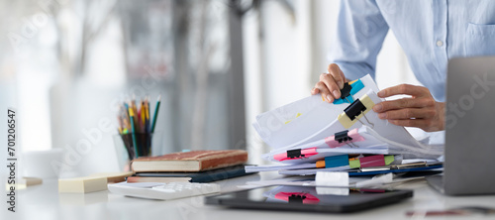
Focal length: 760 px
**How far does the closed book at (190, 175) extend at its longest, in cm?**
About 20.1 centimeters.

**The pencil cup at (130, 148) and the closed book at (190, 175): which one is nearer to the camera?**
The closed book.

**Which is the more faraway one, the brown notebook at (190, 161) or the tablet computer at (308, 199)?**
The brown notebook.

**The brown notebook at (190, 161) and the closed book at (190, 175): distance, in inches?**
About 1.5 inches.

